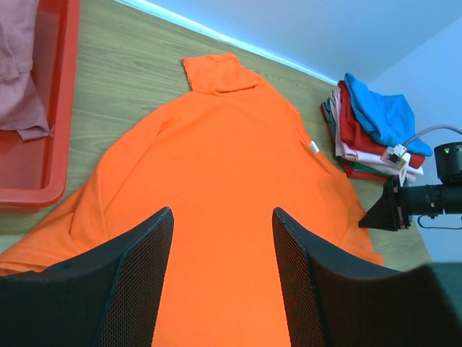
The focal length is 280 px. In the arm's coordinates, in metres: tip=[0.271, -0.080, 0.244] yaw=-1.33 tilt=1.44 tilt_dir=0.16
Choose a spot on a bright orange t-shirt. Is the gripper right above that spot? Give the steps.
Bright orange t-shirt: at (224, 155)
Going straight down, the gripper lands at: (118, 283)
Gap right in the picture ~ 0.133 m
Gap up in the picture ~ 0.226 m
Picture right, in the arm's axes = (cos(yaw), sin(yaw)) = (cos(-1.33), sin(-1.33)) = (0.238, -0.971)
Picture up, in the arm's axes = (-sin(yaw), cos(yaw)) = (0.971, 0.238)
Move = gap right * picture right + gap up * picture up = 0.133 * (0.238, -0.971) + 0.226 * (0.971, 0.238) = (0.251, -0.075) m
New position = tip + move = (0.271, -0.080) + (0.251, -0.075) = (0.522, -0.155) m
Length of the move = sqrt(0.251**2 + (-0.075)**2) = 0.262 m
Lined up (within 0.02 m)? 0.262 >= 0.02, so no
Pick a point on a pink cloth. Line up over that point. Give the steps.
Pink cloth: at (23, 115)
Going straight down, the gripper lands at: (118, 283)
Gap right in the picture ~ -0.146 m
Gap up in the picture ~ 0.167 m
Picture right, in the arm's axes = (cos(yaw), sin(yaw)) = (cos(-1.33), sin(-1.33)) = (0.238, -0.971)
Picture up, in the arm's axes = (-sin(yaw), cos(yaw)) = (0.971, 0.238)
Move = gap right * picture right + gap up * picture up = -0.146 * (0.238, -0.971) + 0.167 * (0.971, 0.238) = (0.127, 0.182) m
New position = tip + move = (0.271, -0.080) + (0.127, 0.182) = (0.398, 0.102) m
Length of the move = sqrt(0.127**2 + 0.182**2) = 0.222 m
Lined up before moving (within 0.02 m)? 0.222 >= 0.02, so no
